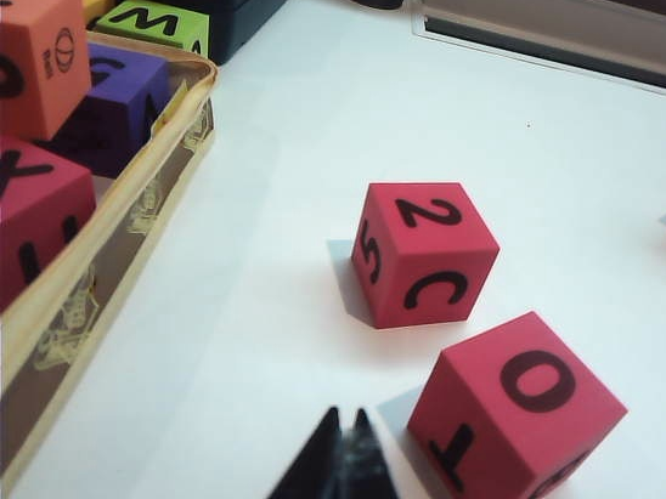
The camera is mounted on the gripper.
The yellow-rimmed box at (55, 323) or the pinkish-red block at (512, 413): which is farther from the fingertips of the gripper?
yellow-rimmed box
If the goal is to widen the gap to the orange block at (44, 56), should the gripper travel up or down in the image?
down
is the gripper right of the orange block at (44, 56)? Write 1 for yes and 0 for no.
1
If the camera-carrying gripper advances 11cm, do the fingertips stop short of the point even with the orange block at (44, 56)? Write 1 for yes and 0 for no.
1
